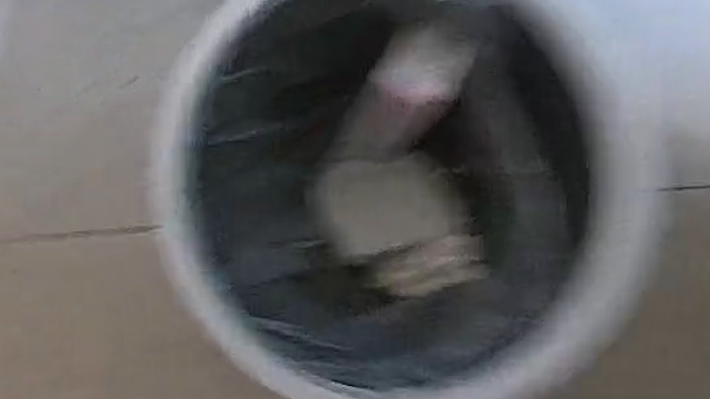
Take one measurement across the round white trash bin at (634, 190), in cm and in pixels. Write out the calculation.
True size ≈ 24.4 cm
Opposite edges: (200, 324), (605, 44)
Apparent size = √((605 − 200)² + (324 − 44)²) = 492 px
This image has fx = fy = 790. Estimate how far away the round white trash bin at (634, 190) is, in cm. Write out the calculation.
Depth = focal length × true size ÷ apparent size = 790 × 24.4 ÷ 492 = 39.2 cm
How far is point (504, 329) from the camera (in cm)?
44.4
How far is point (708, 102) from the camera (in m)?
0.673
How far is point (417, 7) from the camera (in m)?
0.406
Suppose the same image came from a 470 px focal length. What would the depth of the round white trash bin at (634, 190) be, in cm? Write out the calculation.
Depth = focal length × true size ÷ apparent size = 470 × 24.4 ÷ 492 = 23.3 cm
